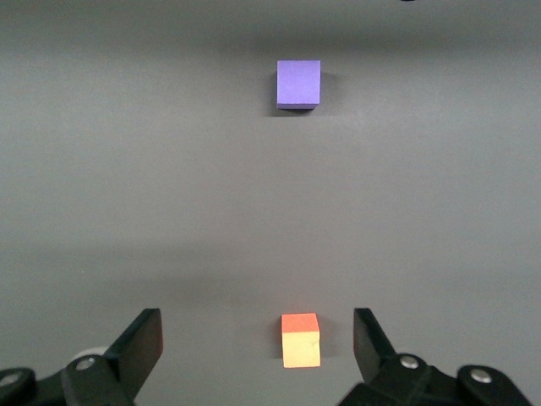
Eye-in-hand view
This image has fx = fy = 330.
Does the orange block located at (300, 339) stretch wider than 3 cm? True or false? true
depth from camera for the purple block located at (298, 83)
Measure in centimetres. Its depth is about 47 cm.
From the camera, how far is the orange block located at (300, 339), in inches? 21 in, roughly.
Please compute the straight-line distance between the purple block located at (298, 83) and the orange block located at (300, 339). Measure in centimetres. roughly 40 cm
